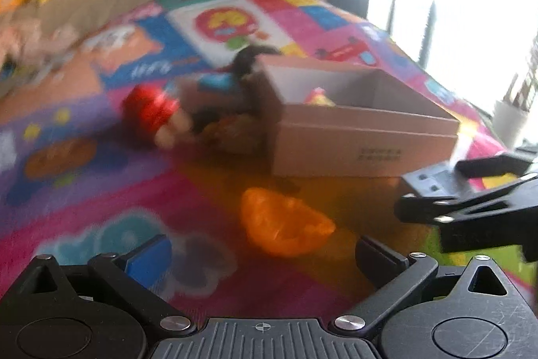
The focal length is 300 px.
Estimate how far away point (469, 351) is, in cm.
4.2
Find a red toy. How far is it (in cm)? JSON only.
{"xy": [152, 110], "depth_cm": 26.9}
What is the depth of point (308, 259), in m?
0.190
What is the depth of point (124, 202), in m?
0.216
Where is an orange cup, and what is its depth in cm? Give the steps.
Pixel: (285, 225)
Edges: (240, 211), (326, 241)
Size in the image = √((326 - 240)² + (241 - 211)²) = 91 px
Actual size ≈ 5.8 cm
Depth = focal length · actual size / size in the image = 300 · 5.8 / 91 = 19.1 cm
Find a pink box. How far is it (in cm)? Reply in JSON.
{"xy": [364, 150], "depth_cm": 26.5}
